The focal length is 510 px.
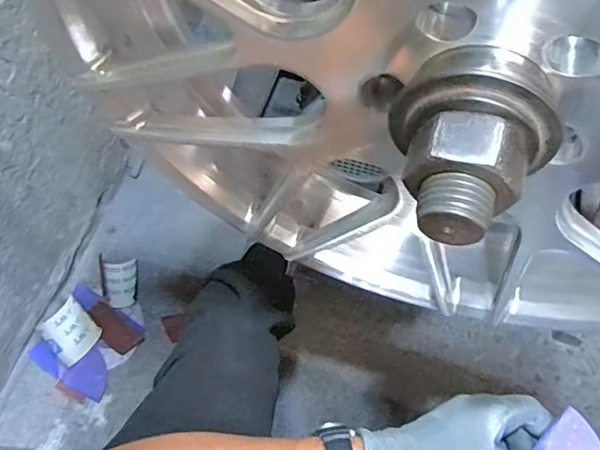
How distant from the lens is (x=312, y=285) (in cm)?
89.4

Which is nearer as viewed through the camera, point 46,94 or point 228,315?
point 228,315

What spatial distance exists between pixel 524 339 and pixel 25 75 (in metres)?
0.901

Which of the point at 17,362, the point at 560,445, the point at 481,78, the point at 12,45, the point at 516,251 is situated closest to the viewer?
the point at 481,78

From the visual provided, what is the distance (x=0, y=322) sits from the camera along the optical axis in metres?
0.771

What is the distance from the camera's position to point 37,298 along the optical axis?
836 mm

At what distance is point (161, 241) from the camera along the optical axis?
96.2 centimetres

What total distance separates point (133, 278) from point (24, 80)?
382 mm

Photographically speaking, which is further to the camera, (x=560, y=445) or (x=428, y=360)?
(x=428, y=360)

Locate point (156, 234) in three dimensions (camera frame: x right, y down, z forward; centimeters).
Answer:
(-27.1, 1.8, 97.0)

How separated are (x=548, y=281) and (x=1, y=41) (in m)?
0.664

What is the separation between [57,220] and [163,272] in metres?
0.200

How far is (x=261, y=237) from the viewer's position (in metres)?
0.485

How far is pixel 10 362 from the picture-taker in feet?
2.674

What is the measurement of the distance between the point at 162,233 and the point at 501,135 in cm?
81.1

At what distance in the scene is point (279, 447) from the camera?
0.392 m

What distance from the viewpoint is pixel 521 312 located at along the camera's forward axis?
469 mm

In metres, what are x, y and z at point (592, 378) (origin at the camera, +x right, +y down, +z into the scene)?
(0.515, 0.269, 0.895)

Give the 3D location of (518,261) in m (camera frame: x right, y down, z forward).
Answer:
(0.200, 0.034, 0.467)

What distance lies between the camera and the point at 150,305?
2.977 feet

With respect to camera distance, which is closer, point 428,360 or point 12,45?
point 12,45

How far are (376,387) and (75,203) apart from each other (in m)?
0.599

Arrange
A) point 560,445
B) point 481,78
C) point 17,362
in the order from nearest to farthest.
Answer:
point 481,78 → point 560,445 → point 17,362
